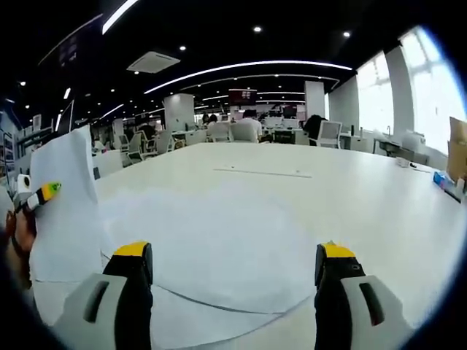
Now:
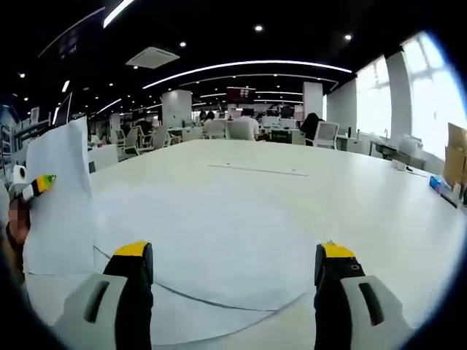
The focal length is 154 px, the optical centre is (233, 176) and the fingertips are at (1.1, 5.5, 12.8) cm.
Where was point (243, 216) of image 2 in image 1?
[248, 219]
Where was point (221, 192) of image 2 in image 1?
[226, 196]
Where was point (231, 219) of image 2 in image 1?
[236, 223]
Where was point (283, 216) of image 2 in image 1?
[287, 219]
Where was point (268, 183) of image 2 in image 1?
[273, 185]
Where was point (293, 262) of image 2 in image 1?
[297, 265]
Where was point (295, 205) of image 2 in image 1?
[299, 208]
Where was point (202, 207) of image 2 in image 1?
[207, 211]
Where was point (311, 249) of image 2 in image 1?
[312, 250]
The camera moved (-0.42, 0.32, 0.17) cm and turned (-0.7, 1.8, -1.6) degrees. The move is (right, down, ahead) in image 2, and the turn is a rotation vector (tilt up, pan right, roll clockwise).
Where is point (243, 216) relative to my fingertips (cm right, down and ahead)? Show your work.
In image 1: (248, 219)
Lens distortion: small
With the camera's turn undone = (248, 219) rotated by (0.7, -1.8, 1.6) degrees = (242, 217)
Parallax in x = 242 - 243 = -1 px, too small to triangulate
Depth ≈ 22.7 cm
Right of the camera = (x - centre x) × depth / focal length = (243 - 233) × 22.7 / 154 = 1.5 cm
Down from the camera = (y - centre y) × depth / focal length = (216 - 176) × 22.7 / 154 = 5.9 cm
Offset = (right, down, depth) - fingertips = (1.5, 5.9, 22.7) - (1.1, 5.5, 12.8) = (0.4, 0.4, 9.9) cm
Between the fingers? no
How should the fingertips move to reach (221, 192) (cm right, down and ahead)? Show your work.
In image 1: (226, 196)
Lens distortion: small
With the camera's turn undone = (226, 196) rotated by (0.7, -1.8, 1.6) degrees = (221, 194)
Parallax in y = 194 - 192 = 2 px, too small to triangulate
Depth ≈ 30.3 cm
Right of the camera ≈ -2.4 cm
Down from the camera ≈ 3.0 cm
Offset = (right, down, depth) - fingertips = (-2.4, 3.0, 30.3) - (1.1, 5.5, 12.8) = (-3.5, -2.5, 17.5) cm
Between the fingers? no
